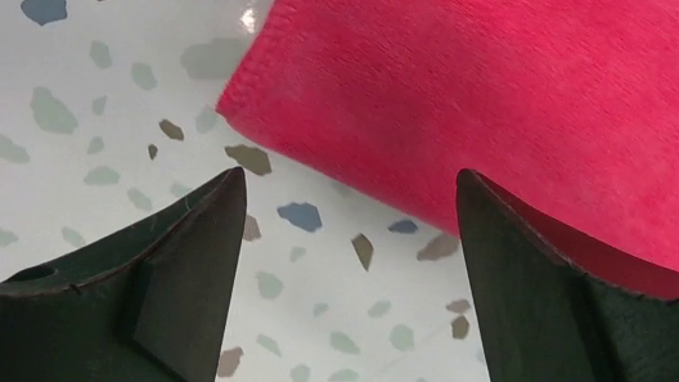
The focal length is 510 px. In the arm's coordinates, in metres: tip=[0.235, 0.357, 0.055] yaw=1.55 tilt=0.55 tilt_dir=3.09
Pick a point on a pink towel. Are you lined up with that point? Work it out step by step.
Pink towel: at (517, 0)
Going straight down, the gripper lands at: (349, 139)
Error right in the picture ≈ 0.055 m
Error up in the picture ≈ 0.049 m
Picture right, in the arm's axes = (cos(yaw), sin(yaw)) = (cos(1.55), sin(1.55)) = (0.021, 1.000)
Picture up, in the arm's axes = (-sin(yaw), cos(yaw)) = (-1.000, 0.021)
Move = error right * picture right + error up * picture up = 0.055 * (0.021, 1.000) + 0.049 * (-1.000, 0.021) = (-0.048, 0.056) m
Goal = tip + move = (0.235, 0.357) + (-0.048, 0.056) = (0.187, 0.413) m
Distance to move = sqrt((-0.048)^2 + 0.056^2) = 0.074 m
Lined up (within 0.02 m)? 0.074 >= 0.02, so no
